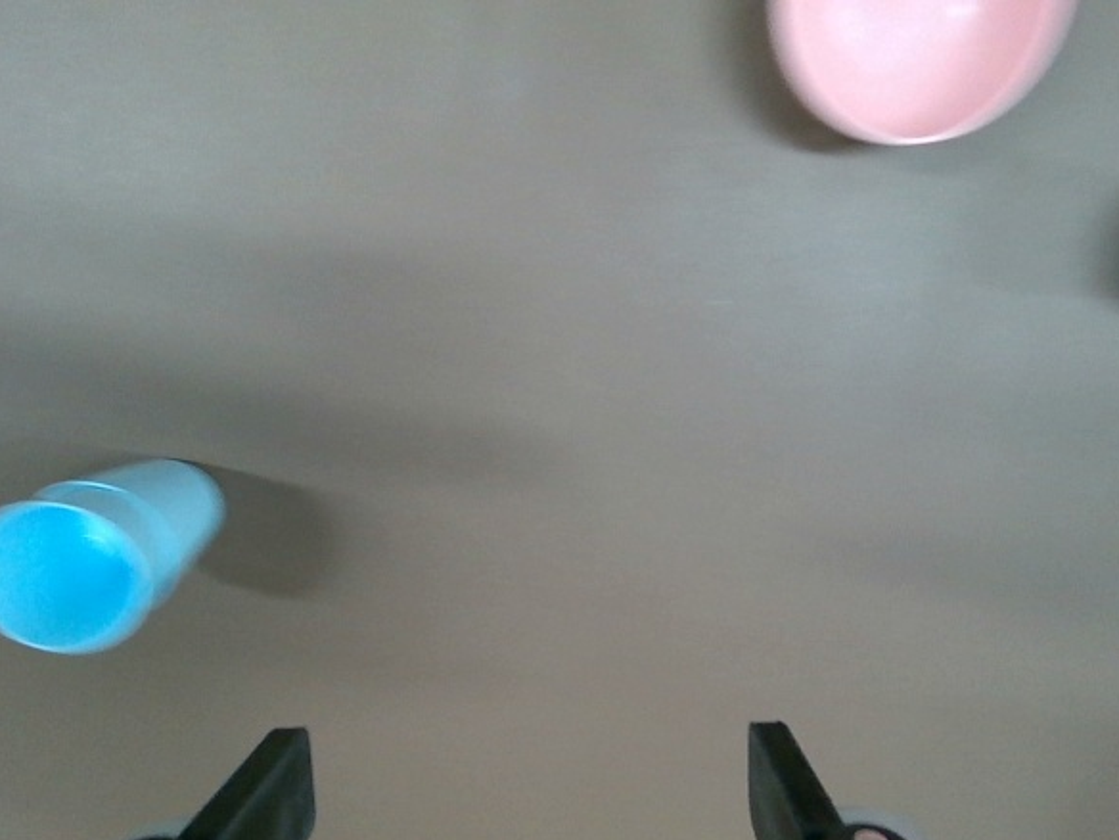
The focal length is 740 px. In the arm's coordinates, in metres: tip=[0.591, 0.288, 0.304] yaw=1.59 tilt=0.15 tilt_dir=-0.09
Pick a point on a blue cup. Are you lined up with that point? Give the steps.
Blue cup: at (69, 566)
Going straight down, the gripper lands at: (568, 429)
Offset right in the image ≈ -0.270 m
Offset up in the image ≈ -0.054 m
Image right, in the arm's axes = (cos(yaw), sin(yaw)) = (cos(1.59), sin(1.59)) = (-0.019, 1.000)
Image up, in the arm's axes = (-sin(yaw), cos(yaw)) = (-1.000, -0.019)
Move = offset right * image right + offset up * image up = -0.270 * (-0.019, 1.000) + (-0.054) * (-1.000, -0.019) = (0.059, -0.269) m
Goal = tip + move = (0.591, 0.288) + (0.059, -0.269) = (0.650, 0.019) m
Distance to move = sqrt(0.059^2 + (-0.269)^2) = 0.275 m
Lined up (within 0.02 m)? 0.275 >= 0.02, so no
